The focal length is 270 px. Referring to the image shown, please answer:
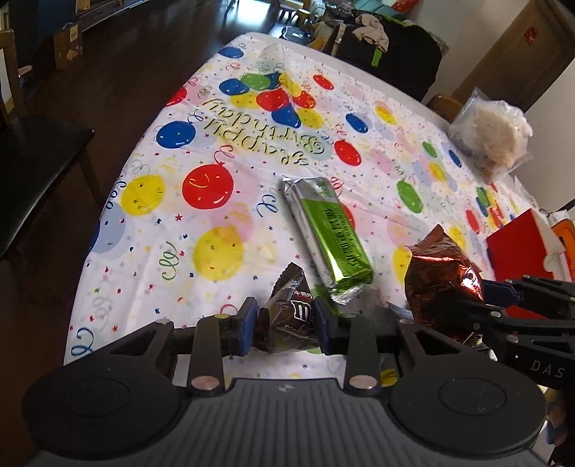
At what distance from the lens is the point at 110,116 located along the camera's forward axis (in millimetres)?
1077

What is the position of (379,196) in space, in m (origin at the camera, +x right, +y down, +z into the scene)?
(0.113, -0.052, 0.306)

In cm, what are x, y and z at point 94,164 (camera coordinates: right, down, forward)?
(-84.0, -33.3, 94.1)

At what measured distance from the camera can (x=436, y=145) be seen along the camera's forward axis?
467 millimetres

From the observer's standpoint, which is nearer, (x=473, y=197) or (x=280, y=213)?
(x=280, y=213)

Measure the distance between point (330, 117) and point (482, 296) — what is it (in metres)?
0.308

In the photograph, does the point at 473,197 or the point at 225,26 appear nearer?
the point at 473,197

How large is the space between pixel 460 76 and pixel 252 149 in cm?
236.7

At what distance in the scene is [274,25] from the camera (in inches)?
95.17

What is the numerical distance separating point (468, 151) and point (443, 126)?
0.106 metres

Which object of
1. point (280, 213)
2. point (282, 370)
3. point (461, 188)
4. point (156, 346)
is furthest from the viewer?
point (461, 188)

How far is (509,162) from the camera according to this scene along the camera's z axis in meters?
0.440

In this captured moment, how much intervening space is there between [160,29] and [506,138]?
2.623 m

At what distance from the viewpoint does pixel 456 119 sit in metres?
0.501

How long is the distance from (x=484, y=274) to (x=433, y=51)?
198.0 centimetres

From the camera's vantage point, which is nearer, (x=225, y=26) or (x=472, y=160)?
(x=472, y=160)

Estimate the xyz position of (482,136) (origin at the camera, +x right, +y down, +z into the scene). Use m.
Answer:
(0.445, -0.232, 0.452)

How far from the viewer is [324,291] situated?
0.217 metres

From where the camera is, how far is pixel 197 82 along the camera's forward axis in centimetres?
29.5

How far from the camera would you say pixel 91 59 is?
3.982 ft

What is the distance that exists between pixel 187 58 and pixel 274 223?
195.1 centimetres

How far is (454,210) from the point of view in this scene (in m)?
0.372

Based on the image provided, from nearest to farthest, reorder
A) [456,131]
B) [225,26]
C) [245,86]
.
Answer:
[245,86] < [456,131] < [225,26]
